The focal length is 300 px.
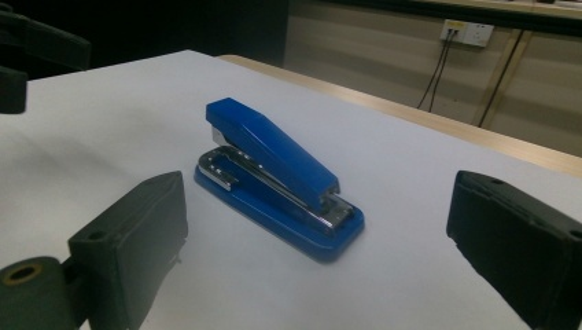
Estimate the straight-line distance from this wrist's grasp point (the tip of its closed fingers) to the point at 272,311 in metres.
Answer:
0.08

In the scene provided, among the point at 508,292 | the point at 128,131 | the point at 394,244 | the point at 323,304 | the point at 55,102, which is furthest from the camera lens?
the point at 55,102

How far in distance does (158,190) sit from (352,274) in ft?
0.42

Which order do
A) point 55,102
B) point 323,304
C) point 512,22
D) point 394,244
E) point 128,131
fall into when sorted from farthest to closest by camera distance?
point 512,22, point 55,102, point 128,131, point 394,244, point 323,304

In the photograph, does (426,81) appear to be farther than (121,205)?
Yes

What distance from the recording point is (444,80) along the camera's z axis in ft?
4.18

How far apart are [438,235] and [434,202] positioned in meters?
0.04

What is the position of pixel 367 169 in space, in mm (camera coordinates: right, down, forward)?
(67, 4, 259)

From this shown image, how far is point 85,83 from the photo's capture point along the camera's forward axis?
0.39 meters

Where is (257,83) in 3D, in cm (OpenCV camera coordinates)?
(-4.6, -11.7, 42.3)

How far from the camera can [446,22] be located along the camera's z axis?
117.5 centimetres

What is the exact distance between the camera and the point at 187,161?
256 mm

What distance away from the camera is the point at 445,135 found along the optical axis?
0.32 m

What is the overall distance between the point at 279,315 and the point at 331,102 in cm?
28.4

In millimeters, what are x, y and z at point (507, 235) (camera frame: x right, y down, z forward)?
(51, 16, 69)

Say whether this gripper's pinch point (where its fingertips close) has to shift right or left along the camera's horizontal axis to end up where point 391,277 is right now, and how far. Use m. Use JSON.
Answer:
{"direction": "right", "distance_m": 0.050}

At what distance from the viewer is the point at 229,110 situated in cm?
21.4

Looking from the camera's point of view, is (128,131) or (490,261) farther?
(128,131)

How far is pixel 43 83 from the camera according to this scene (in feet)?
1.26

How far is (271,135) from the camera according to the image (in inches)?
7.82

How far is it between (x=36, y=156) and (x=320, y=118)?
0.884ft

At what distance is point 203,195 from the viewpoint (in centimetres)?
22.1

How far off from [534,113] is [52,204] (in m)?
1.49

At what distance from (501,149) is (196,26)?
2.821 ft

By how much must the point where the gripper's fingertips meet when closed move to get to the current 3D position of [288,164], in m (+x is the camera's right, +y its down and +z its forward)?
(-0.010, -0.009, 0.074)

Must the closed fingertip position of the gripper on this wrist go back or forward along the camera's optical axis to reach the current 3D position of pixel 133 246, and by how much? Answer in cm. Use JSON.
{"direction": "back", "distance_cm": 4.8}

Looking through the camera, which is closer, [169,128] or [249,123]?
[249,123]
